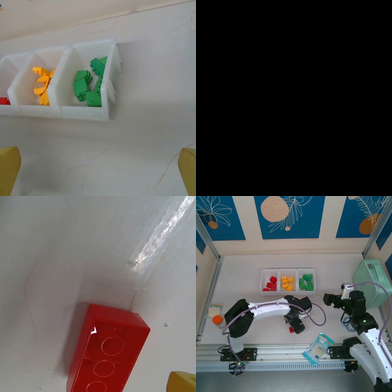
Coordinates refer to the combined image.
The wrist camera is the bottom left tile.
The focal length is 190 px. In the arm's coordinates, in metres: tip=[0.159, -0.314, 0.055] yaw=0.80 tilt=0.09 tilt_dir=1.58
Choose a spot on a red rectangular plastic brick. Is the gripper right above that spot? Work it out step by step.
Red rectangular plastic brick: pixel (107, 357)
Spot straight below the gripper: (79, 361)
Gap right in the image: about 0.016 m
Gap up in the image: about 0.001 m
Image right, in the arm's axes = (cos(yaw), sin(yaw)) = (cos(0.80), sin(0.80)) = (0.697, 0.717)
Image up, in the arm's axes = (-sin(yaw), cos(yaw)) = (-0.717, 0.697)
Move = gap right * image right + gap up * image up = 0.016 * (0.697, 0.717) + 0.001 * (-0.717, 0.697) = (0.010, 0.012) m
Target = tip + move = (0.159, -0.314) + (0.010, 0.012) = (0.169, -0.302) m
Distance to move = sqrt(0.010^2 + 0.012^2) = 0.016 m
Lined up (within 0.02 m)? 0.016 < 0.02, so yes
